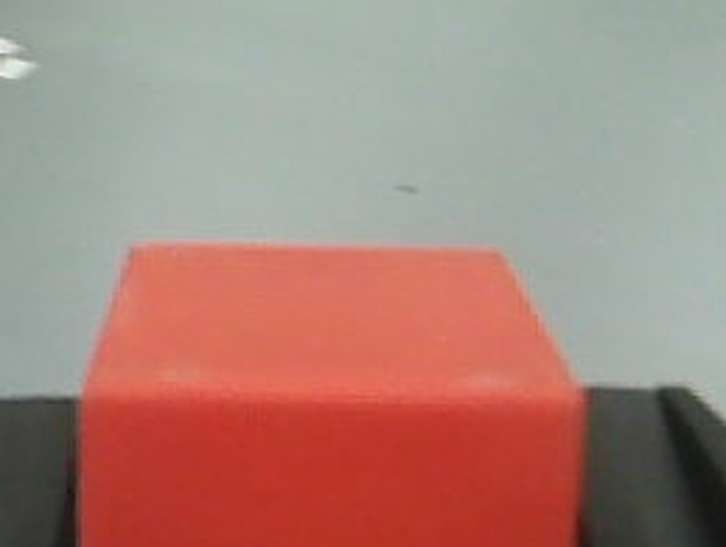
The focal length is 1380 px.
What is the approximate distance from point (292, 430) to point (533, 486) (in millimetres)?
17

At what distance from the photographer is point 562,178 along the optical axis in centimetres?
201.6

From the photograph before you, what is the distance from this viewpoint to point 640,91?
2.228 m

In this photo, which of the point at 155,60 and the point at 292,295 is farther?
the point at 155,60

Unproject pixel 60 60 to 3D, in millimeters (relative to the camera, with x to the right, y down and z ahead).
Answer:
(-465, -326, 2105)

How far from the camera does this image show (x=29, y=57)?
2103 millimetres

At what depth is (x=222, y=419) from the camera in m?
0.089

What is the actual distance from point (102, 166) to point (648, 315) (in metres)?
0.748

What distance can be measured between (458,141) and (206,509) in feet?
6.522

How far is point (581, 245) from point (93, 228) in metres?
0.657

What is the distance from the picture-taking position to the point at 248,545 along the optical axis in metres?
0.093

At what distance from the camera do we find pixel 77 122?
1963 mm

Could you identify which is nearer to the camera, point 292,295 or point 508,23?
point 292,295

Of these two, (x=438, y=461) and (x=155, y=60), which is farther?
(x=155, y=60)

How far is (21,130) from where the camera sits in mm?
1935

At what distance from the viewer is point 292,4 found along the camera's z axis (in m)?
2.332

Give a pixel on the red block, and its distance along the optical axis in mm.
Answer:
(329, 534), 93 mm

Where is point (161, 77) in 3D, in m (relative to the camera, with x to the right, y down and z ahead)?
(-0.303, -0.294, 2.065)
